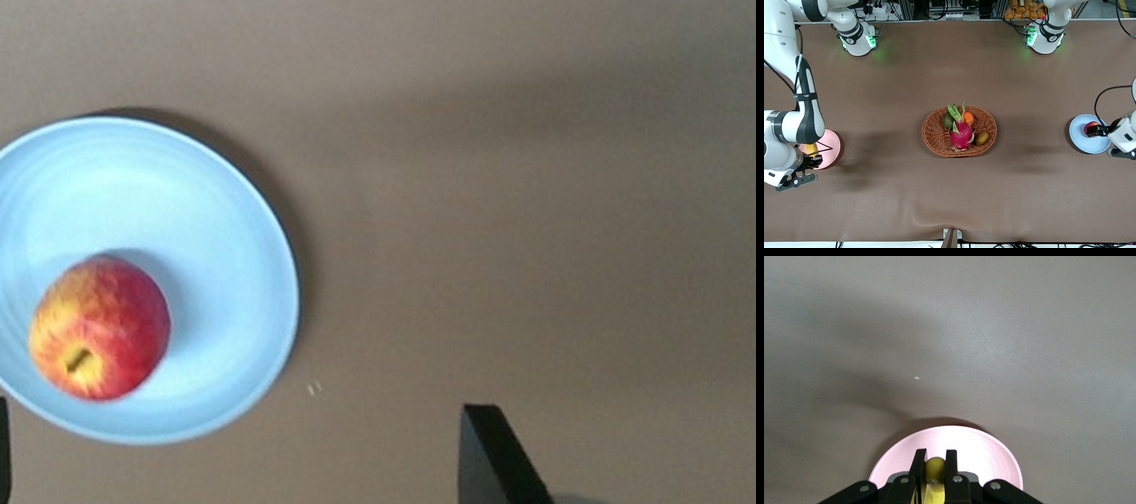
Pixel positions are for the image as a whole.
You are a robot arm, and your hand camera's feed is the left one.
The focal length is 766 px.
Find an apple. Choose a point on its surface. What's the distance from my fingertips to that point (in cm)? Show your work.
Where the fingertips would meet: at (235, 448), depth ≈ 16.4 cm
Apple: at (101, 327), depth ≈ 38.6 cm
Forward = object depth - fingertip depth = 38.6 - 16.4 = 22.2 cm
Right of the fingertips ≈ -8.2 cm
Down from the fingertips ≈ 2.3 cm
Straight-line distance = √(forward² + right² + down²) = √(22.2² + (-8.2)² + 2.3²) = 23.8 cm
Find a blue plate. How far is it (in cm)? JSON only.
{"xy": [209, 251], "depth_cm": 43.5}
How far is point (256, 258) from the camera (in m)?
0.430
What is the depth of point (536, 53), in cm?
39.0
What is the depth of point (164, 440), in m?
0.449
